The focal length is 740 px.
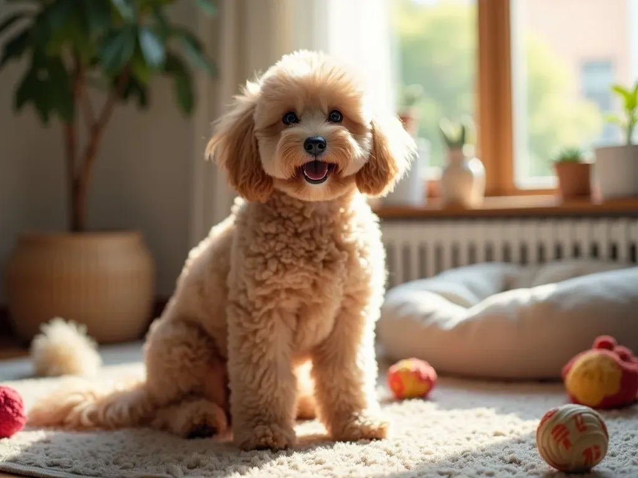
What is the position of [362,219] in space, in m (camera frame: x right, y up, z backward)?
(0.10, 0.05, -1.72)

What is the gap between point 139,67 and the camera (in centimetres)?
309

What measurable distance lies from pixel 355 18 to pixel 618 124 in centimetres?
119

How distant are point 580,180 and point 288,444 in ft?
6.19

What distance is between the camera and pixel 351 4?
3256mm

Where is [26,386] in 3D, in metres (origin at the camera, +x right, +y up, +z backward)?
(-0.93, -0.47, -2.36)

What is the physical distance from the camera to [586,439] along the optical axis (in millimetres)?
1368

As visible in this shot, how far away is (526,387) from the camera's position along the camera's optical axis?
223cm

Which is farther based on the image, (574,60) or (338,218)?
(574,60)

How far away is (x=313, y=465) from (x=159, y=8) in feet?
8.25

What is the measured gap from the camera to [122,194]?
399 centimetres

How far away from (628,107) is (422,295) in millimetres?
1066

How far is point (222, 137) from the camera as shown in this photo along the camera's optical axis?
1671mm

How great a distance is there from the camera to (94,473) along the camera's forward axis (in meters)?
1.48

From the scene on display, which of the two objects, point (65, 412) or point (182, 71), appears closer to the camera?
point (65, 412)

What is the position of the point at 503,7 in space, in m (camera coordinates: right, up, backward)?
(0.82, 1.03, -3.31)

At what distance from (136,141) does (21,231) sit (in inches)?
29.3

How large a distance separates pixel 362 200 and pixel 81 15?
1696mm

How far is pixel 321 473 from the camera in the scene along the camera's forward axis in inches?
57.0

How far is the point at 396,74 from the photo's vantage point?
12.0ft
